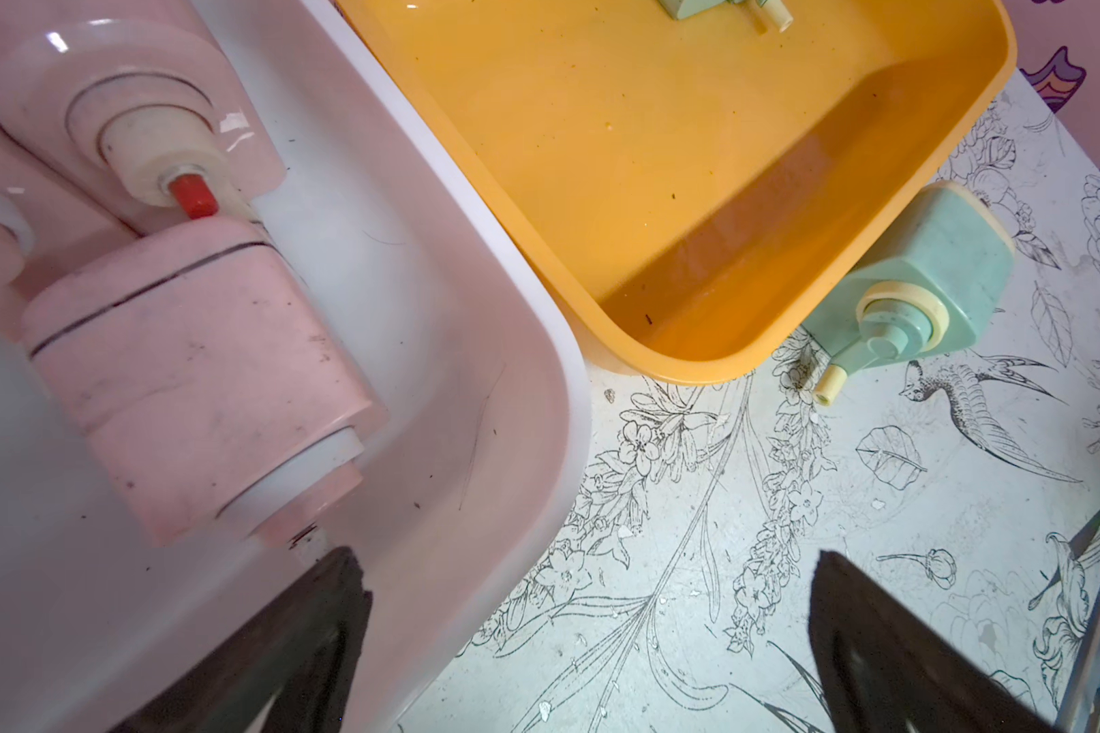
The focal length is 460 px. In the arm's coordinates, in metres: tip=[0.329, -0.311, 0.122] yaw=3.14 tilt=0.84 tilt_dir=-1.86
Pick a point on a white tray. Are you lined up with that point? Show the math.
White tray: pixel (89, 615)
Going straight down, the gripper lands at: (548, 549)
Offset right in the picture ≈ -0.136 m
Offset up in the picture ≈ -0.020 m
Picture right, in the arm's axes = (cos(yaw), sin(yaw)) = (cos(3.14), sin(3.14)) = (-1.000, 0.002)
Picture up, in the arm's axes = (-sin(yaw), cos(yaw)) = (-0.002, -1.000)
Move = offset right · picture right + offset up · picture up = -0.136 · (-1.000, 0.002) + (-0.020) · (-0.002, -1.000) = (0.136, 0.020) m
Target = tip + move = (0.329, -0.311) + (0.136, 0.020) = (0.465, -0.291) m
Length of the move = √(0.136² + 0.020²) = 0.137 m
Lined up (within 0.02 m)? 0.137 ≥ 0.02, so no
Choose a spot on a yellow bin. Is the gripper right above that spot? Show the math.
Yellow bin: pixel (694, 161)
Going straight down, the gripper lands at: (548, 549)
Offset right in the picture ≈ 0.095 m
Offset up in the picture ≈ 0.183 m
Picture right, in the arm's axes = (cos(yaw), sin(yaw)) = (cos(3.14), sin(3.14)) = (-1.000, 0.002)
Picture up, in the arm's axes = (-sin(yaw), cos(yaw)) = (-0.002, -1.000)
Move = offset right · picture right + offset up · picture up = 0.095 · (-1.000, 0.002) + 0.183 · (-0.002, -1.000) = (-0.095, -0.183) m
Target = tip + move = (0.329, -0.311) + (-0.095, -0.183) = (0.234, -0.494) m
Length of the move = √((-0.095)² + (-0.183)²) = 0.206 m
Lined up (within 0.02 m)? 0.206 ≥ 0.02, so no
